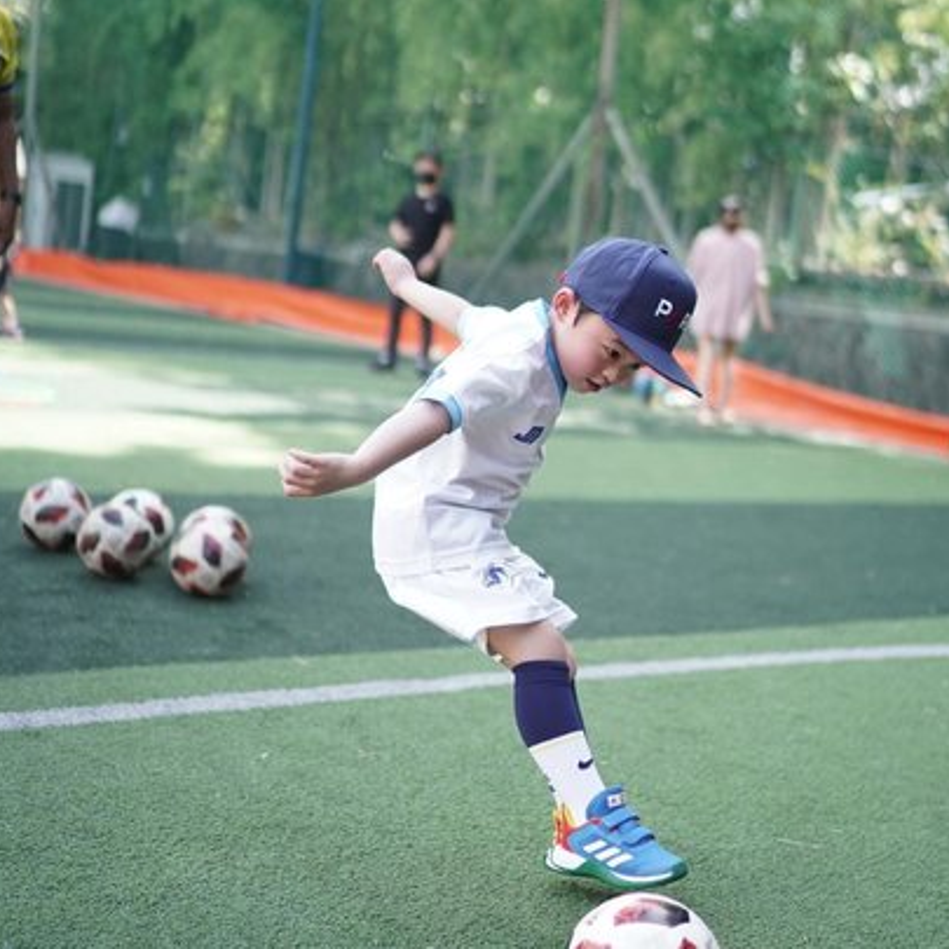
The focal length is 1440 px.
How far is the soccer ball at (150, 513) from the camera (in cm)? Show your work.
Edge pixels: (120, 491), (167, 546)
Physical size ≈ 28.4 cm
Size in pixels = √((167 - 120)² + (546 - 491)²) = 72 px
Depth = focal length · physical size / size in pixels = 1440 · 28.4 / 72 = 568.0 cm
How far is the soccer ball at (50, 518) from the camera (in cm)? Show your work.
Edge pixels: (68, 479), (35, 545)
Physical size ≈ 30.1 cm
Size in pixels = √((68 - 35)² + (545 - 479)²) = 74 px
Depth = focal length · physical size / size in pixels = 1440 · 30.1 / 74 = 585.7 cm
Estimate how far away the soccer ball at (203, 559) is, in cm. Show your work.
Edge pixels: (168, 559), (248, 559)
Physical size ≈ 30.9 cm
Size in pixels = 248 - 168 = 80 px
Depth = focal length · physical size / size in pixels = 1440 · 30.9 / 80 = 556.2 cm
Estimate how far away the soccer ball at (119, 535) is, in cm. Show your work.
Edge pixels: (75, 540), (155, 540)
Physical size ≈ 30.9 cm
Size in pixels = 155 - 75 = 80 px
Depth = focal length · physical size / size in pixels = 1440 · 30.9 / 80 = 556.2 cm
